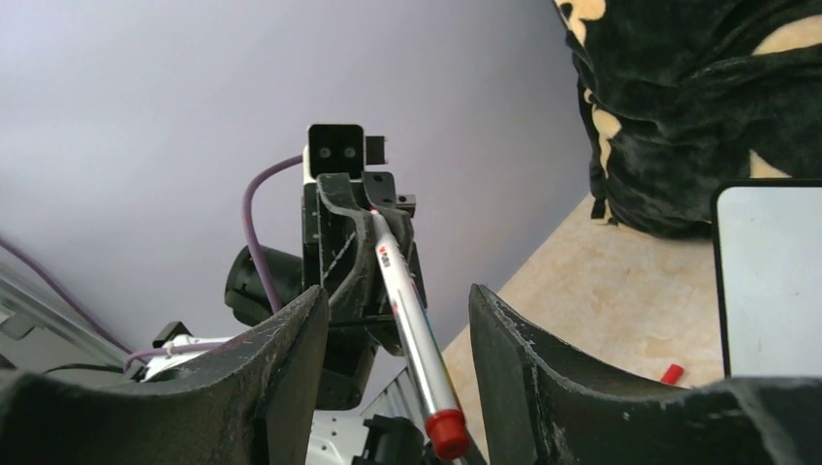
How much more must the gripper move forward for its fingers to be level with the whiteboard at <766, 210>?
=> Approximately 4.4 inches.
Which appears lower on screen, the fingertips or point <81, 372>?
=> In the 2D image, point <81, 372> appears lower than the fingertips.
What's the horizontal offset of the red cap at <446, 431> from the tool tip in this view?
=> About 0.5 inches to the right.
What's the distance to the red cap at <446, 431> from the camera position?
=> 3.8 inches.
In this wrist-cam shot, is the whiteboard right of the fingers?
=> Yes.
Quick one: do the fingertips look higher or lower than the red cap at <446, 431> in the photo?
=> The fingertips are higher in the photo.
